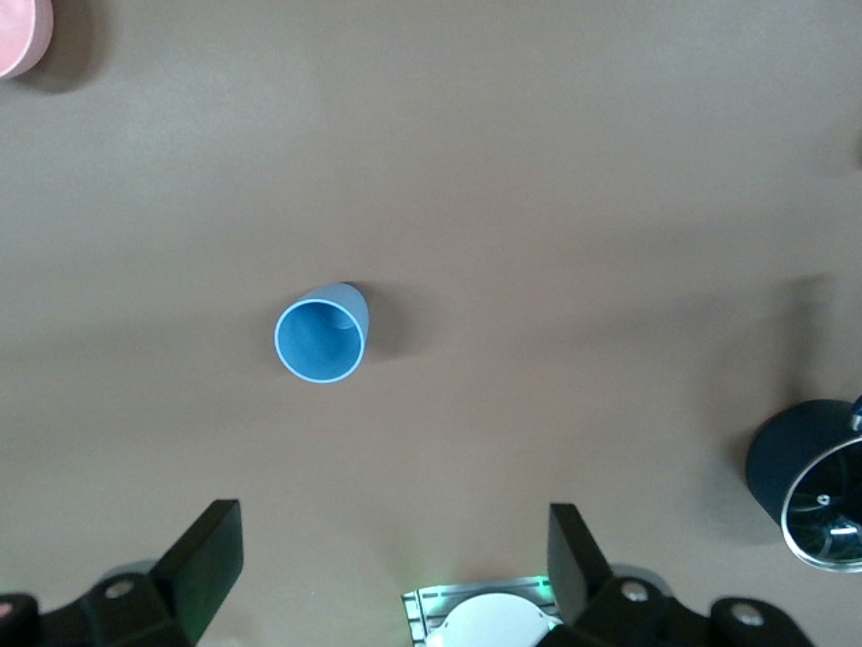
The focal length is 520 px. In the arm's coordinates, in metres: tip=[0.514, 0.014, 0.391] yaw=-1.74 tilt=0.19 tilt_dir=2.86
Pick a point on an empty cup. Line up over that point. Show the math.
Empty cup: at (321, 336)
Going straight down, the gripper lands at: (427, 269)
Gap right in the image ≈ -0.107 m
Gap up in the image ≈ -0.060 m
Image right, in the arm's axes = (cos(yaw), sin(yaw)) = (cos(-1.74), sin(-1.74)) = (-0.168, -0.986)
Image up, in the arm's axes = (-sin(yaw), cos(yaw)) = (0.986, -0.168)
Move = gap right * image right + gap up * image up = -0.107 * (-0.168, -0.986) + (-0.060) * (0.986, -0.168) = (-0.041, 0.116) m
Goal = tip + move = (0.514, 0.014) + (-0.041, 0.116) = (0.473, 0.130) m
Distance to move = sqrt((-0.041)^2 + 0.116^2) = 0.123 m
Lined up before the move (within 0.02 m)? 0.123 >= 0.02, so no
